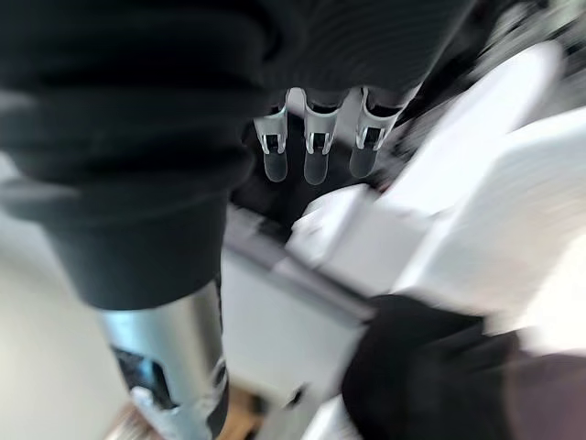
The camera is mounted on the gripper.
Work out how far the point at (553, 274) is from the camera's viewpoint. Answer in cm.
Depth: 27.3 cm.

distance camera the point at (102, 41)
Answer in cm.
About 3.9 cm.

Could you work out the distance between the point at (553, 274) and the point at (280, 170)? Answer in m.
I'd say 0.295 m.

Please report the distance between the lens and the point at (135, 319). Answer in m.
The camera is 0.067 m from the point at (135, 319).

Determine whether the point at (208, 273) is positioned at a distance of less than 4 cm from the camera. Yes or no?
no

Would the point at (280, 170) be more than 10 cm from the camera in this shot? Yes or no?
yes

